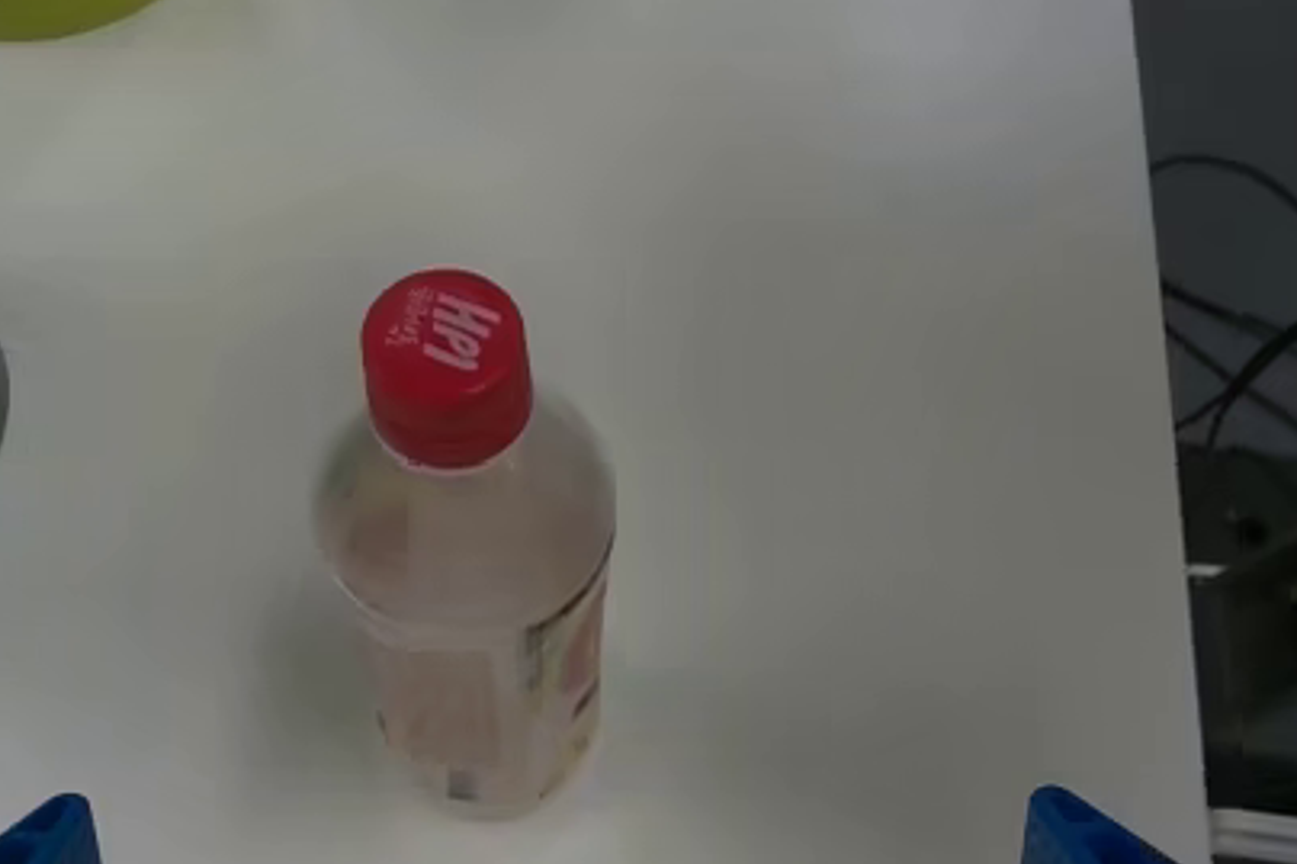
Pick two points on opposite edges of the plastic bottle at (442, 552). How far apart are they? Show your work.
Real span ~ 6.3 cm
Edges: (341, 587), (615, 494)
Apparent span = sqrt((615 - 341)**2 + (587 - 494)**2) = 289 px
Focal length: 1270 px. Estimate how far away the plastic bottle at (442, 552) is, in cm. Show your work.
Distance from the camera = focal length * real span / apparent span = 1270 * 6.3 / 289 = 27.7 cm
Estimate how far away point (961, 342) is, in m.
0.496
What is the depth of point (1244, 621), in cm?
81.3
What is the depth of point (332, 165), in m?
0.538
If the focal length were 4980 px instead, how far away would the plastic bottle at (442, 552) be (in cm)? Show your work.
Distance from the camera = focal length * real span / apparent span = 4980 * 6.3 / 289 = 108.6 cm
